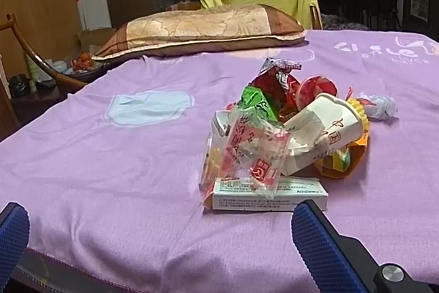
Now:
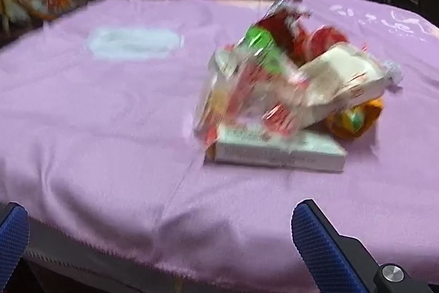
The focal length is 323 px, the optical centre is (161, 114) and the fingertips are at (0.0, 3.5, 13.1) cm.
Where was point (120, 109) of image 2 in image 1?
[137, 172]
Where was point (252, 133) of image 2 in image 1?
[242, 185]
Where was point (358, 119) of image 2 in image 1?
[347, 158]
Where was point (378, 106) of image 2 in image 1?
[362, 145]
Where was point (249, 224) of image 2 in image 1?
[237, 261]
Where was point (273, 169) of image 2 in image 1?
[261, 213]
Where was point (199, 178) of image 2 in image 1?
[199, 226]
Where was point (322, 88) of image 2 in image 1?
[307, 137]
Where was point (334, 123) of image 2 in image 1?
[323, 166]
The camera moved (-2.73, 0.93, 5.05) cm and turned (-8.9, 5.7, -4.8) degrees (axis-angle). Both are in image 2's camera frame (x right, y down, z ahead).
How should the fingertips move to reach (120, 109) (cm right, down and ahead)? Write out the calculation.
Same point in image 1: (137, 172)
Lens distortion: small
Corrected for the turn = (137, 172) rotated by (8.9, -5.7, 4.8) degrees = (102, 118)
Disparity in x = 102 - 120 = -18 px
Pixels from centre = 102 - 161 = -59 px
Depth = (focal length · move right - pixels from centre · move ahead) / disparity = (323 · (-2.73) - (-59) · 5.05) / (-18) = (-881.79 - (-297.95)) / (-18) = -583.84 / (-18) = 32.4 cm
Right of the camera = (x - centre x) · depth / focal length = (120 - 161) · 32.4 / 323 = -4.1 cm
Down from the camera = (y - centre y) · depth / focal length = (109 - 114) · 32.4 / 323 = -0.5 cm
Offset = (right, down, depth) - fingertips = (-4.1, -0.5, 32.4) - (0.0, 3.5, 13.1) = (-4.1, -4.0, 19.3) cm
Between the fingers? no
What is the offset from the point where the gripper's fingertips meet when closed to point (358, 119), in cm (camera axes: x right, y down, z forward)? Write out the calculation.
Same point in image 1: (347, 158)
Lens distortion: too large to triangulate
Depth by eye ≈ 26.0 cm
Right of the camera ≈ 18.4 cm
Down from the camera ≈ 0.5 cm
Offset = (right, down, depth) - fingertips = (18.4, 0.5, 26.0) - (0.0, 3.5, 13.1) = (18.4, -3.0, 12.9) cm
Between the fingers? no
